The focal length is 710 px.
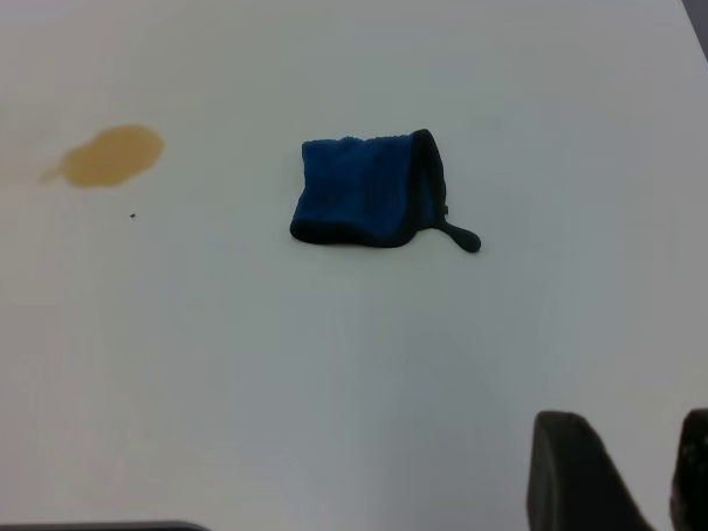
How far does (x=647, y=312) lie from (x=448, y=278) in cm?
14.6

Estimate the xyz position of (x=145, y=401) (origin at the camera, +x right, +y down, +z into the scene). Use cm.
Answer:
(-14.5, 9.5, 49.5)

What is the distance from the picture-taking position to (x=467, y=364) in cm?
50.7

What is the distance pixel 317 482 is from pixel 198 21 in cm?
47.9

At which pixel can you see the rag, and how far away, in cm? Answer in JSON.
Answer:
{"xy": [366, 193], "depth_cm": 57.4}

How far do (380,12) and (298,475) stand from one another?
47.1cm

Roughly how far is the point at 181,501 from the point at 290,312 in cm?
15.1

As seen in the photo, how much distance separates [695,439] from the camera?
0.399 ft

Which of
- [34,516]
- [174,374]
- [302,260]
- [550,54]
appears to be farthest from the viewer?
[550,54]

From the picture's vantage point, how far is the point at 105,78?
2.204 ft

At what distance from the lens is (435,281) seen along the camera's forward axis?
0.545 meters

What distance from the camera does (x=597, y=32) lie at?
0.697 meters

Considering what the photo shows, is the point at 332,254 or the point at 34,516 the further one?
the point at 332,254

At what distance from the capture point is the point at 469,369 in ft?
1.655

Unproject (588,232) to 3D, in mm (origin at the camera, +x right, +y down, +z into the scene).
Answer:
(185, -26, 568)

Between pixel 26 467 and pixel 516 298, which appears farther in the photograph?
pixel 516 298

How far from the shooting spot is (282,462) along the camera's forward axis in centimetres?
47.0

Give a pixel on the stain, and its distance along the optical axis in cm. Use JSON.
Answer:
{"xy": [107, 157], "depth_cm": 62.0}

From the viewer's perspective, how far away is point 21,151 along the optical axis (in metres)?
0.624
